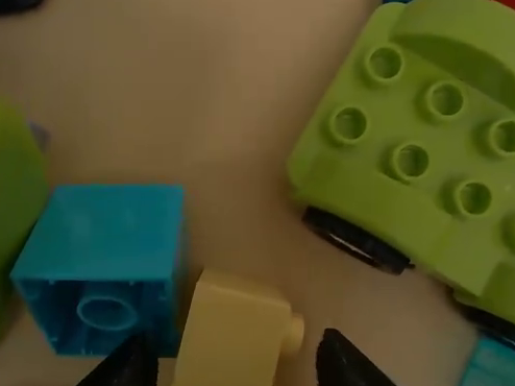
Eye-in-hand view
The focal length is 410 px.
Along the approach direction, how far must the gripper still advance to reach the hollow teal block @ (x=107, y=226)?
0.010 m

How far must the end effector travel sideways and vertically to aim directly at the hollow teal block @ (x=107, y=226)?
left by 0.029 m and up by 0.028 m

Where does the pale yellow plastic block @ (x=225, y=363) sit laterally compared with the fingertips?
left by 0.002 m

